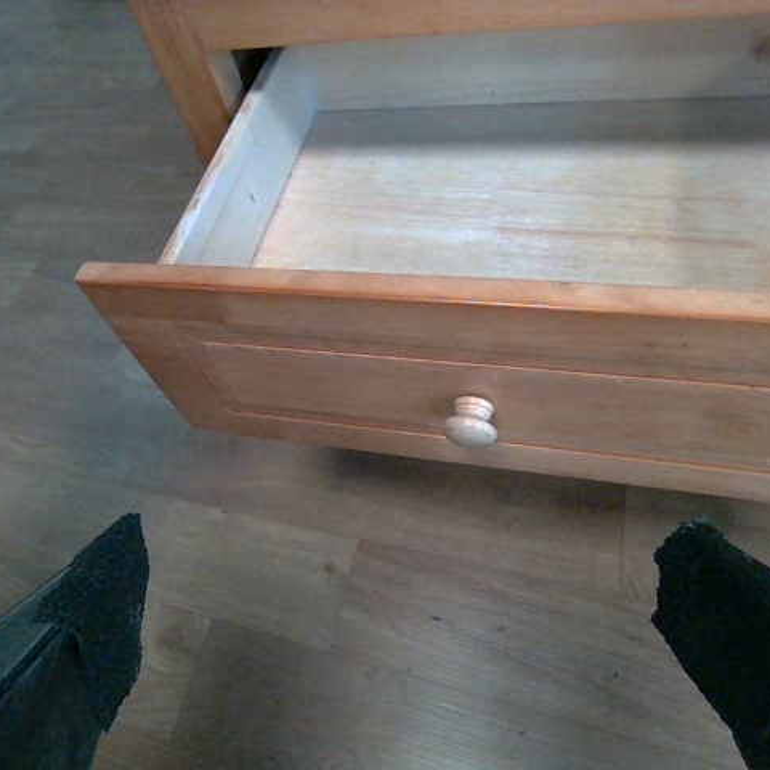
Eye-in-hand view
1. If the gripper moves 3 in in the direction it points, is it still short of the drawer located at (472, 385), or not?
Yes
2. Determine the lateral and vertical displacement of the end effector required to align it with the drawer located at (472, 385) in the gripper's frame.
0.049 m to the right, 0.071 m down
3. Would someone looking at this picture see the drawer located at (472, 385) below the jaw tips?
No
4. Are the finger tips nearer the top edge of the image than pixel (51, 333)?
No
